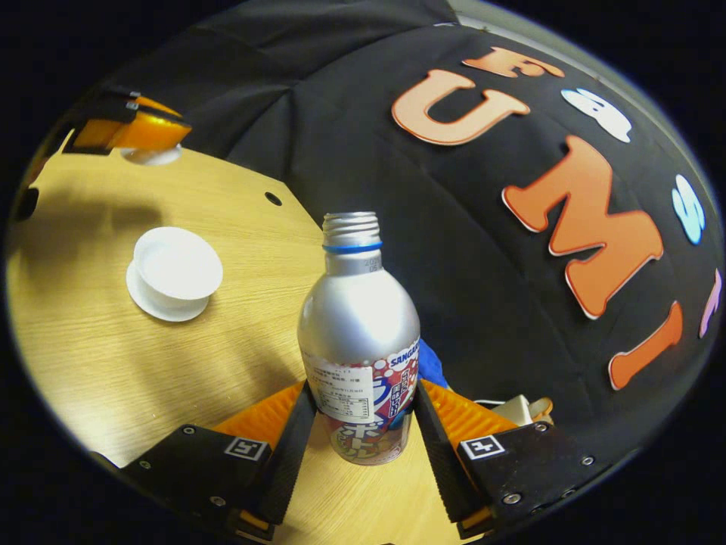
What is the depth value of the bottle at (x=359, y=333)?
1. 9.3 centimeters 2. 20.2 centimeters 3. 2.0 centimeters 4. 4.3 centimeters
1. 9.3 centimeters
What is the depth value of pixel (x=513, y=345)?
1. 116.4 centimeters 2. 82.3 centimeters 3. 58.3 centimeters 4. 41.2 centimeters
4. 41.2 centimeters
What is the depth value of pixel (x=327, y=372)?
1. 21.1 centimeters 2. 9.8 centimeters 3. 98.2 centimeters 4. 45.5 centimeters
2. 9.8 centimeters
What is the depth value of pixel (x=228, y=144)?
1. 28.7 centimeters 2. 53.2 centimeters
2. 53.2 centimeters
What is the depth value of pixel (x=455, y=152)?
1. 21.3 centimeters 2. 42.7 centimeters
2. 42.7 centimeters
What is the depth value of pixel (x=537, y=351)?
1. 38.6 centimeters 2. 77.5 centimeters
1. 38.6 centimeters
